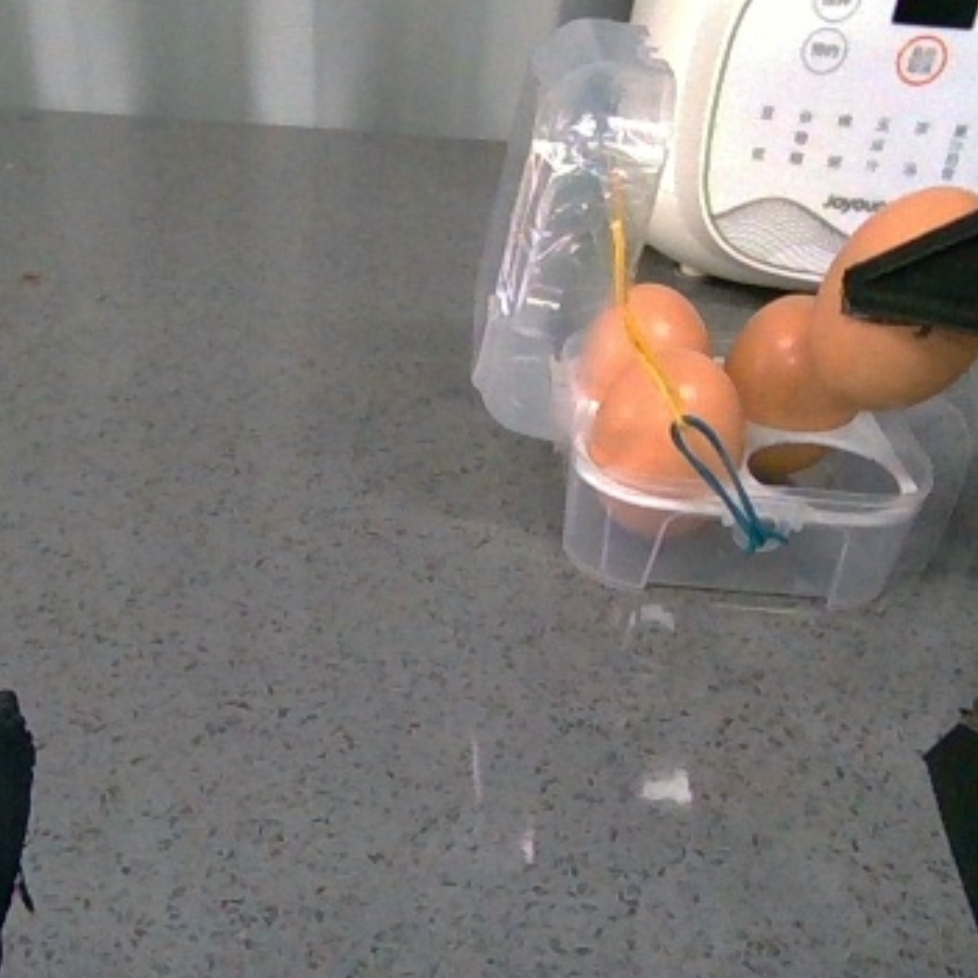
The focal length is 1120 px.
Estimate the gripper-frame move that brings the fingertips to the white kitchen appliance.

19.1cm right, 2.2cm up, 39.7cm forward

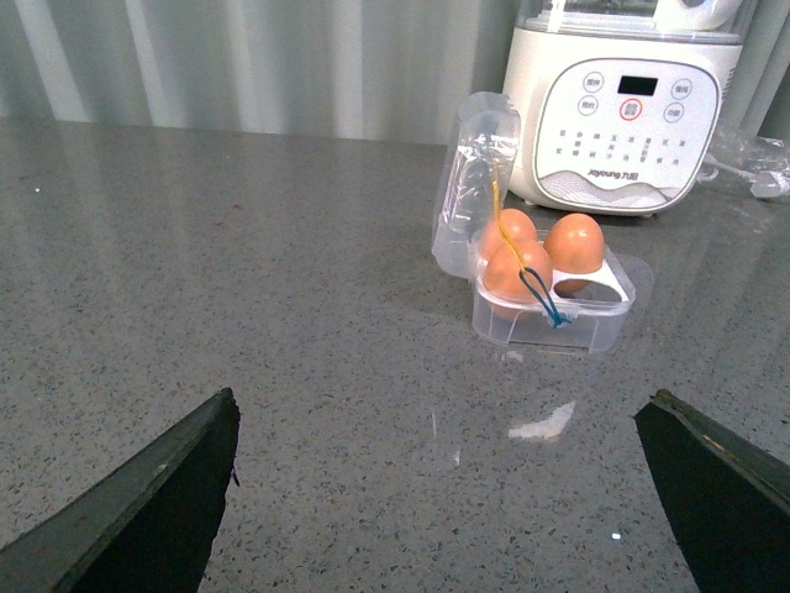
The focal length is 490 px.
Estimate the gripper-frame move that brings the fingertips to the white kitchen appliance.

18.8cm right, 2.2cm up, 39.6cm forward

